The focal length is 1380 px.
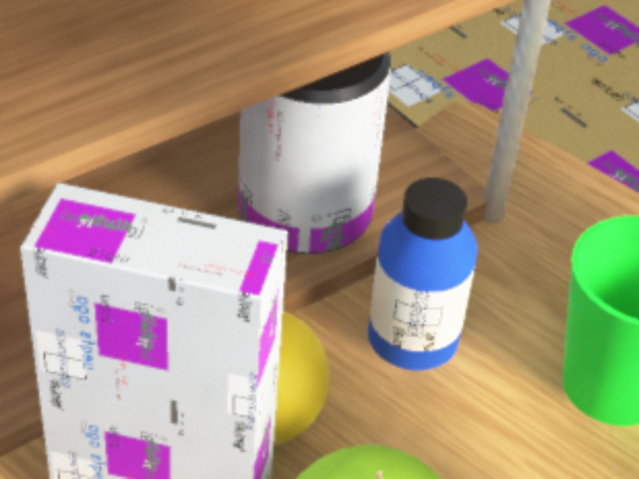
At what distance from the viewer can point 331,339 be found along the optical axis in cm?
71.2

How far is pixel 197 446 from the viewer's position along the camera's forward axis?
56.8 centimetres

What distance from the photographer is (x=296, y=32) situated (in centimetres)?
62.1

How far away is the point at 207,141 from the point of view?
2.616 feet

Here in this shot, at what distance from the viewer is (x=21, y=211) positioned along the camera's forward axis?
0.746m

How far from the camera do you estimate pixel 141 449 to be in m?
0.578

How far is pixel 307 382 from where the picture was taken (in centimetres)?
62.4

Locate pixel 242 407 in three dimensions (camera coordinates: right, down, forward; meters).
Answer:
(-0.030, 0.067, 0.543)

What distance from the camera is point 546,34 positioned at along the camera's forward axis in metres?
2.474
